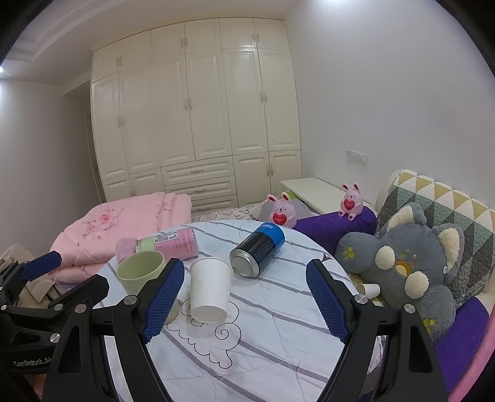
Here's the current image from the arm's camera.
For this photo, is the pink blanket at [85, 246] or the blue can at [253, 254] closer to the camera? Format: JSON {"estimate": "blue can"}
Let me check the distance from the pink blanket at [85, 246] to the blue can at [253, 254]. Use inches. Format: JSON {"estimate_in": 37.6}
please estimate depth for the white paper cup at [212, 274]
Use inches. Format: JSON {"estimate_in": 10.7}
How wide does the hand have to open to take the blue can at [253, 254]? Use inches. Format: JSON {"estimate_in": 2.4}
